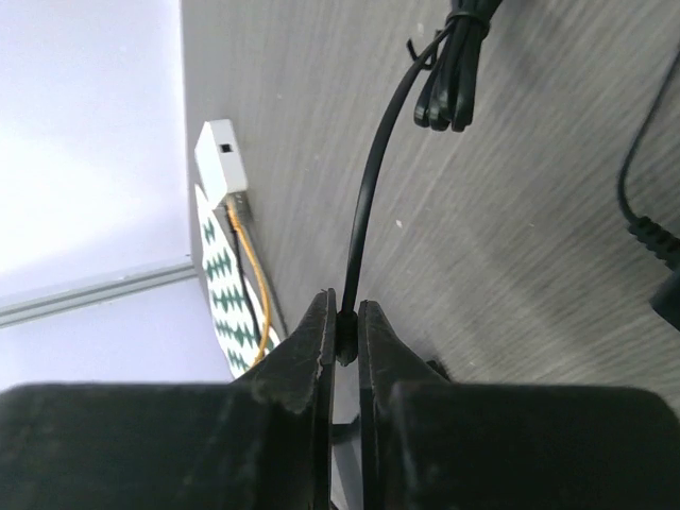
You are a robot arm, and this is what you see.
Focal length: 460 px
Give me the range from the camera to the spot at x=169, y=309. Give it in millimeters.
978 millimeters

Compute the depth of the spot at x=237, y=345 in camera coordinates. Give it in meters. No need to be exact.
0.73 meters

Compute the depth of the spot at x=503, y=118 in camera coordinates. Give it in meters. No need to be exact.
0.15 meters

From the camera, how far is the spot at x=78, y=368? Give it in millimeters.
876 millimeters

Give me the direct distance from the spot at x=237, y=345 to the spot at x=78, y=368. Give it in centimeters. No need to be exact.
37 centimeters

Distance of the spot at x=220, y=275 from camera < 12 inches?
no

